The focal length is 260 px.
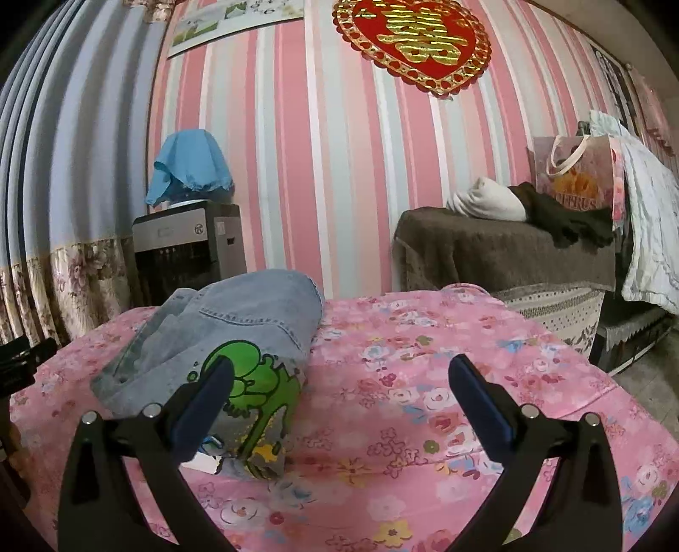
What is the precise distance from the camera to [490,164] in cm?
97.0

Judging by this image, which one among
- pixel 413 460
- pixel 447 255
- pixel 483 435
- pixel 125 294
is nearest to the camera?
pixel 483 435

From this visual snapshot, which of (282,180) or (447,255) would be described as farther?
(282,180)

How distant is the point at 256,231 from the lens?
105.5 centimetres

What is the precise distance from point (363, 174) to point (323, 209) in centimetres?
22.0

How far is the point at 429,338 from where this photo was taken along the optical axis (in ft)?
1.238

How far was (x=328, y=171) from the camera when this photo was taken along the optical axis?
3.249 feet

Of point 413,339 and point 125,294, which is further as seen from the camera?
point 125,294

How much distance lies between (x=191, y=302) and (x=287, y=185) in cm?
82.5

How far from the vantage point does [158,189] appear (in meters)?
0.791

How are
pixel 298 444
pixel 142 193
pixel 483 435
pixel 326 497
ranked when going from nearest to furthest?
1. pixel 483 435
2. pixel 326 497
3. pixel 298 444
4. pixel 142 193

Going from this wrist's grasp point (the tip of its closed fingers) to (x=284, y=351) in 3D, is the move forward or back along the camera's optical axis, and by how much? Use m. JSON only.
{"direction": "forward", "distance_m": 0.110}

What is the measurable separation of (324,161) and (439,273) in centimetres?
65.2

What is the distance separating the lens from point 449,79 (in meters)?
0.861

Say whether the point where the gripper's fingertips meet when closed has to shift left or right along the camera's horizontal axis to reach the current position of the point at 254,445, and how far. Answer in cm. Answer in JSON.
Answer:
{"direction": "left", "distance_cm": 6.1}

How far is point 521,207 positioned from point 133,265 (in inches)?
59.26

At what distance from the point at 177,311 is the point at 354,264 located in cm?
85.4

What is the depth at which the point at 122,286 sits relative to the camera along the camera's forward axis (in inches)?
29.85

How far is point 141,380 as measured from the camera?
0.168 m

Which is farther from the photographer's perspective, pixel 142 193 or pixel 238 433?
pixel 142 193

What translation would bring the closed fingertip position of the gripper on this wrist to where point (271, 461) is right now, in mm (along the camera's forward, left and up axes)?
(17, 48, -91)

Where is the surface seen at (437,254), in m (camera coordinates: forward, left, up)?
(0.650, -0.257, 0.065)

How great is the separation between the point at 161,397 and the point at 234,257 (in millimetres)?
862

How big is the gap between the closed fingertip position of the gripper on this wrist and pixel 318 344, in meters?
0.284

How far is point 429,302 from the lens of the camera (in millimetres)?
518

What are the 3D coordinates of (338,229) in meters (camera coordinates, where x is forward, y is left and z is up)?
(1.050, 0.002, 0.202)

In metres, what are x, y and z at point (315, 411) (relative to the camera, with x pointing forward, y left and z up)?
(0.240, 0.025, -0.134)
